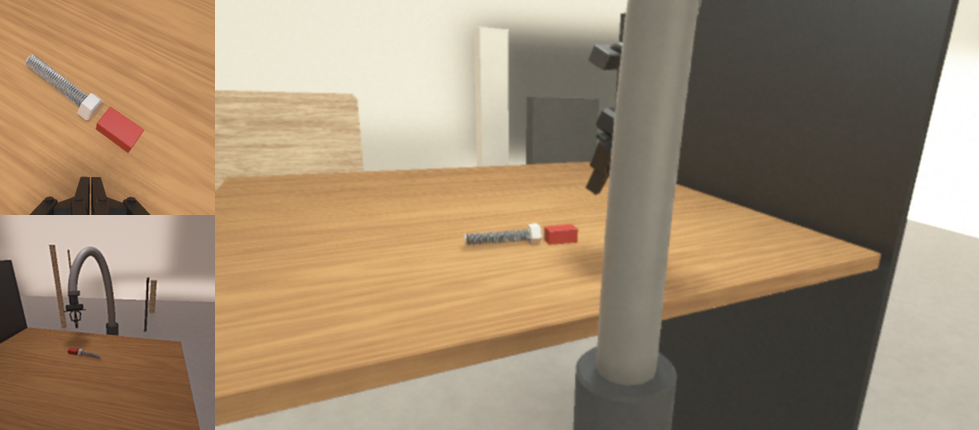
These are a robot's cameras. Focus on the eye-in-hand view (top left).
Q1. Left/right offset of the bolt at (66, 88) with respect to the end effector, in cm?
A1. left: 3.1cm

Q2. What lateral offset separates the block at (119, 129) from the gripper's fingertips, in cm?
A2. right: 3.4cm

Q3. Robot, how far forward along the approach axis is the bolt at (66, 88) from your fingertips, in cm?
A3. 12.9cm

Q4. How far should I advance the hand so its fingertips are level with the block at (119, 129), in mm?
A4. 107mm

